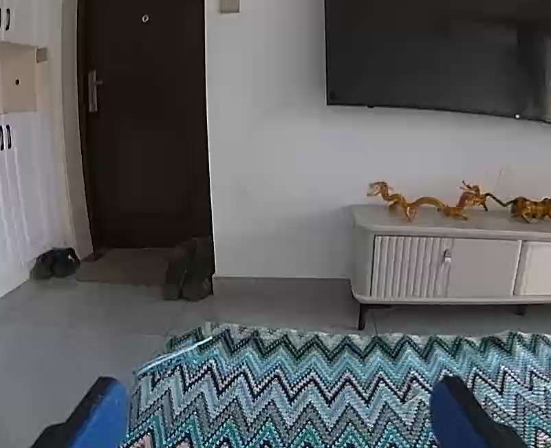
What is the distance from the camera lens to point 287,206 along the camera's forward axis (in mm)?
1746

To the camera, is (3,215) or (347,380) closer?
(347,380)

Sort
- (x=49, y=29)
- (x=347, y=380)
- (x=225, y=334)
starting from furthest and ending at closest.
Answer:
(x=49, y=29), (x=225, y=334), (x=347, y=380)

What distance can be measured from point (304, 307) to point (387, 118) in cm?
83.6

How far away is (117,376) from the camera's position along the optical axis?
129.4 cm

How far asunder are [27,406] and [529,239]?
1856mm

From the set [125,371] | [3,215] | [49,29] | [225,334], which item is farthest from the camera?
[49,29]

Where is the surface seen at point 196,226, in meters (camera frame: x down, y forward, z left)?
(0.009, 2.452, 0.464)

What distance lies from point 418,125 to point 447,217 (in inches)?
15.13

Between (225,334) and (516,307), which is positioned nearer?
(225,334)

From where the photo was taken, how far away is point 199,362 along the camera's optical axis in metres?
0.525

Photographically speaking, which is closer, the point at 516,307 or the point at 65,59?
the point at 516,307

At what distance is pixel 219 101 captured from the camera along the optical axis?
169.5cm

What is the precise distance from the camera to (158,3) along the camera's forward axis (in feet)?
7.149

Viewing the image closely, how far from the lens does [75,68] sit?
2.298 metres

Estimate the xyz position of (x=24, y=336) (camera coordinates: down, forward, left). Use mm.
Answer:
(453, 1523, 1073)

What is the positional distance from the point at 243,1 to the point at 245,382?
5.128 ft

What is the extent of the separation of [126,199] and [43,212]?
525mm

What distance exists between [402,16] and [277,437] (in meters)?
1.558

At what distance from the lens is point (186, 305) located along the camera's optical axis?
5.883 ft

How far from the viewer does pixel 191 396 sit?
0.459m

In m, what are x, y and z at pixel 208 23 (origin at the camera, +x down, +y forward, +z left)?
(-0.846, 1.622, 0.278)

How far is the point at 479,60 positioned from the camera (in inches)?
57.73
